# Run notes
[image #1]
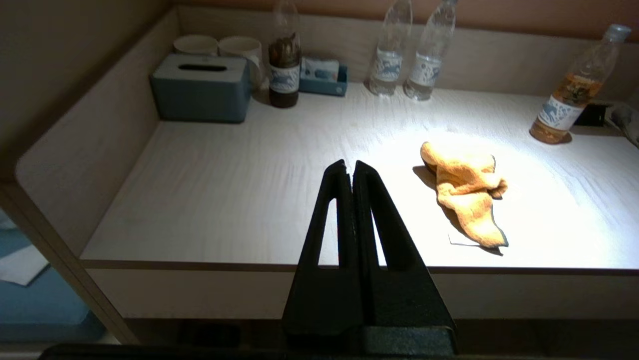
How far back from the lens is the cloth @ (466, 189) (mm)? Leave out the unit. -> 513
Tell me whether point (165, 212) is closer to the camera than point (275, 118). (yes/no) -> Yes.
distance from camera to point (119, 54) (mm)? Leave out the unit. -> 488
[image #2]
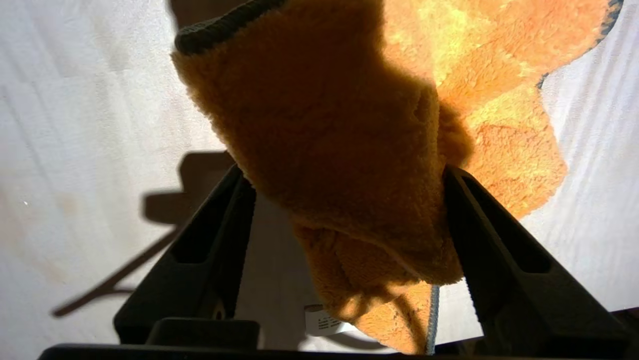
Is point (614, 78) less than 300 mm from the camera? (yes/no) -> Yes.
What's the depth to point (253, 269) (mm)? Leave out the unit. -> 183
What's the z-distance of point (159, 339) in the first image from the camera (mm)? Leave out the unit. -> 634
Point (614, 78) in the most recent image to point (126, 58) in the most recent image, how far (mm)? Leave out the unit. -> 234
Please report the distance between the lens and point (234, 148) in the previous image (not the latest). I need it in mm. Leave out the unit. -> 587
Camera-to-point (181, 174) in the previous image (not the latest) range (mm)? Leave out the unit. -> 529
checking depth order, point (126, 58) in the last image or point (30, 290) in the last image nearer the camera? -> point (126, 58) in the last image
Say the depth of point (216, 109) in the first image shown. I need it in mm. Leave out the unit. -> 613
